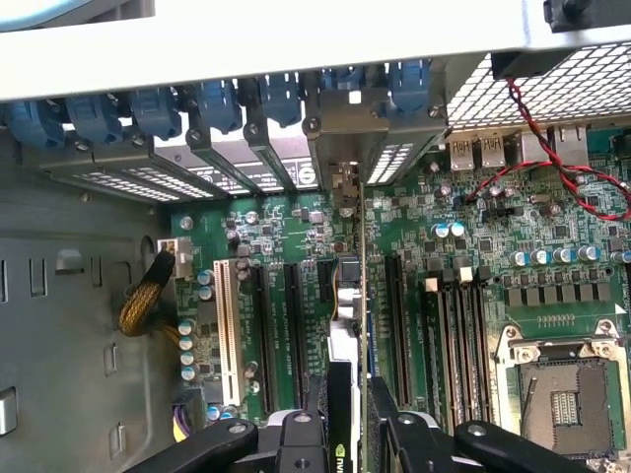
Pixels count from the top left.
Question: What's the z-distance of the surface at (472,393) from the camera?
Answer: The camera is 23.0 centimeters from the surface at (472,393).

Question: Which is nearer to the camera, would you say: the surface at (112,39) or the surface at (270,226)?
Answer: Going with the surface at (112,39).

Question: How far away does the surface at (287,194) sit from the point where this was shot?
Answer: Looks like 24.1 centimeters.

